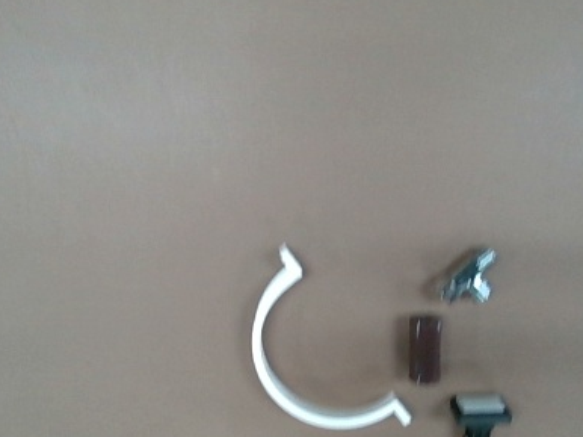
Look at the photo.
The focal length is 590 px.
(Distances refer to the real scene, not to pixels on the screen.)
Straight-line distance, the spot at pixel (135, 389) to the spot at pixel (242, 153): 24.3 centimeters.
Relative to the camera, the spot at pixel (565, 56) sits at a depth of 52.1 centimeters.
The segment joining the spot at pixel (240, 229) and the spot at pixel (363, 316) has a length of 13.9 centimeters.
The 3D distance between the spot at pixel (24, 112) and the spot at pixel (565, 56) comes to 47.5 centimeters.
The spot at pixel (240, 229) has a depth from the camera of 53.4 centimeters.
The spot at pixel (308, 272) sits 53.7 centimeters from the camera.
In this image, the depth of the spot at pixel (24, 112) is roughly 52.6 centimeters.
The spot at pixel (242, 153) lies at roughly 52.8 centimeters from the camera.
